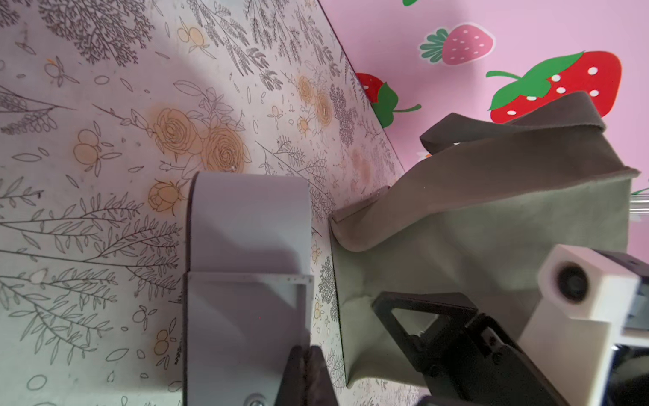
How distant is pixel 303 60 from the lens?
306 millimetres

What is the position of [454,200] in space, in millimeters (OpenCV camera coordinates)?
(127, -2, 289)

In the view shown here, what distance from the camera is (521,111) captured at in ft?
1.667

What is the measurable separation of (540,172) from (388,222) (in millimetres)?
146

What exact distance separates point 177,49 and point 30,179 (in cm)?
10.8

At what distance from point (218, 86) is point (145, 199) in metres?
0.095

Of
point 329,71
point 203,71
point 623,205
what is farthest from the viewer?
point 329,71

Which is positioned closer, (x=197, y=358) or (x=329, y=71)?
(x=197, y=358)

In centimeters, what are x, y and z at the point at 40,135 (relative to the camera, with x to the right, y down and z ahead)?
(-12.7, -2.8, 12.0)

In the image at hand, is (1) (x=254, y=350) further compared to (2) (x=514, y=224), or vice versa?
(2) (x=514, y=224)

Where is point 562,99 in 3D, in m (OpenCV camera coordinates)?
(0.227, -0.093, 0.285)

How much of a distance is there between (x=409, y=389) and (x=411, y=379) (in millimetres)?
336

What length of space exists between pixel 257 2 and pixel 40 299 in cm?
24.8

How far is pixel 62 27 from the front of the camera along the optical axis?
0.127 metres

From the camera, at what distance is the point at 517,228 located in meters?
0.284

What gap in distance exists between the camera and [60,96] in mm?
126

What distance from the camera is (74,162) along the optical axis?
130 millimetres

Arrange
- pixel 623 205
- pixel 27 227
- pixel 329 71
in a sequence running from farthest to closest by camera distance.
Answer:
1. pixel 329 71
2. pixel 623 205
3. pixel 27 227

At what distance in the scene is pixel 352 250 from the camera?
354 mm

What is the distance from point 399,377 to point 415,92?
0.402 metres

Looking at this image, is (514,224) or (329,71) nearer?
(514,224)

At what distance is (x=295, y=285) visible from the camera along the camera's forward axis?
9.3 centimetres

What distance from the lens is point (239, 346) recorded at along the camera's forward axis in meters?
0.093
